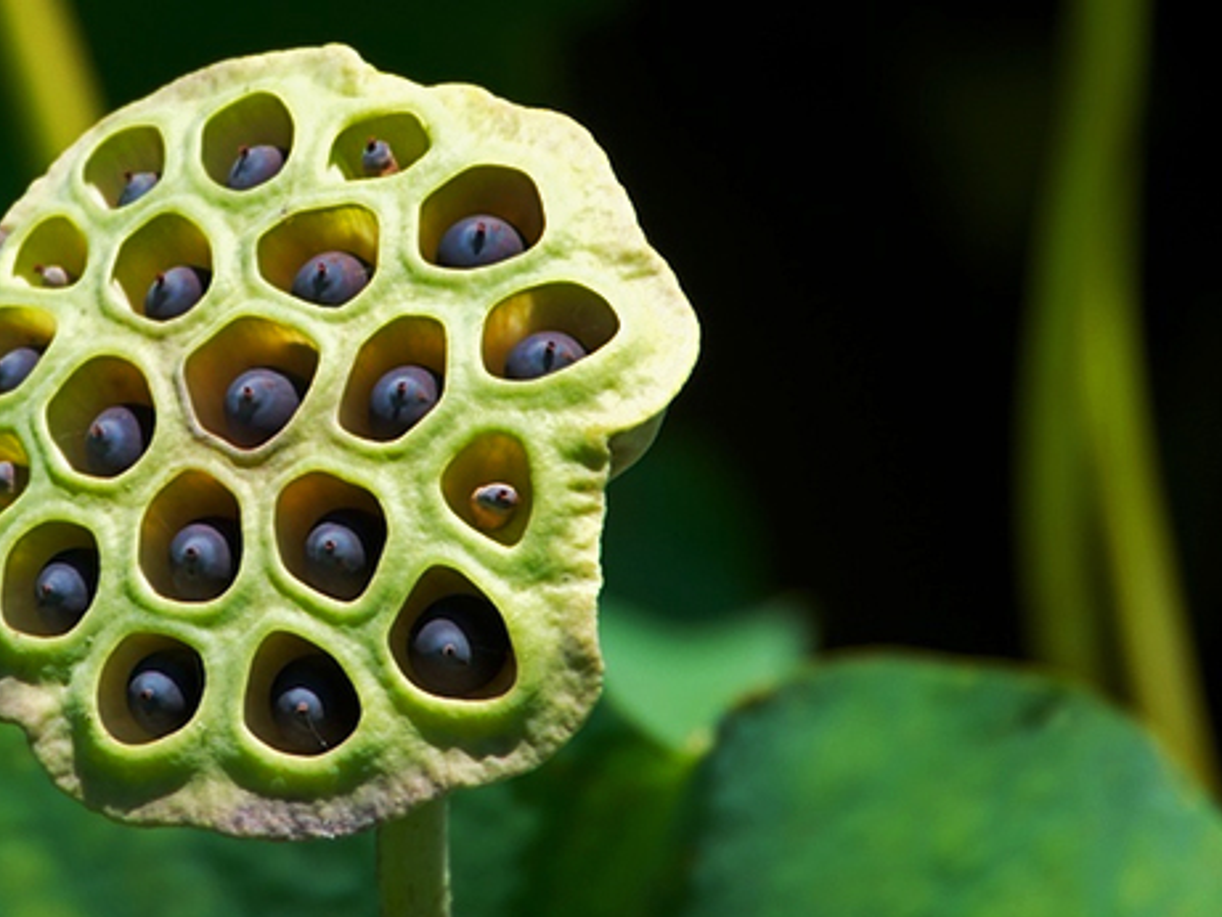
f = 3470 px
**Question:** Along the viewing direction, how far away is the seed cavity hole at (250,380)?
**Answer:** roughly 43.1 centimeters

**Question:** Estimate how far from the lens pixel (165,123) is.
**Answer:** roughly 45.1 centimeters

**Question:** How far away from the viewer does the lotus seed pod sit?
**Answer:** roughly 42.5 centimeters

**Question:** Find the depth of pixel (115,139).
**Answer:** roughly 45.1 centimeters

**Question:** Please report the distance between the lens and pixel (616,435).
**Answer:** roughly 41.6 centimeters

